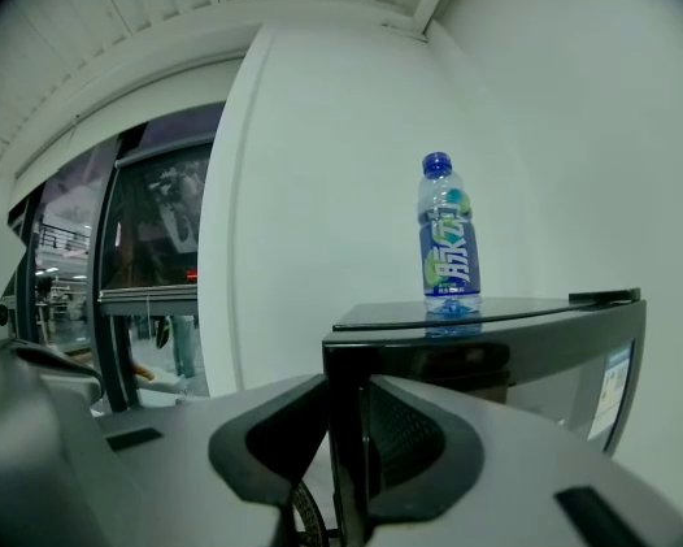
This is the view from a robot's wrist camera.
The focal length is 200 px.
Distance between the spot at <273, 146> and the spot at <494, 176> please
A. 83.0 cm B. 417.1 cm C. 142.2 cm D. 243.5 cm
A
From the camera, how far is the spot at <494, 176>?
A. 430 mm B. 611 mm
B
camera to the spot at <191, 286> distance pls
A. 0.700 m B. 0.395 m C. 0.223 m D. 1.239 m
A
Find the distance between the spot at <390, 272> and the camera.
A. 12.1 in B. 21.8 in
B
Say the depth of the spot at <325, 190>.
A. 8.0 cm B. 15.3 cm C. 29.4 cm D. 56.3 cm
D
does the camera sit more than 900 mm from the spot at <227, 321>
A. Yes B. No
B
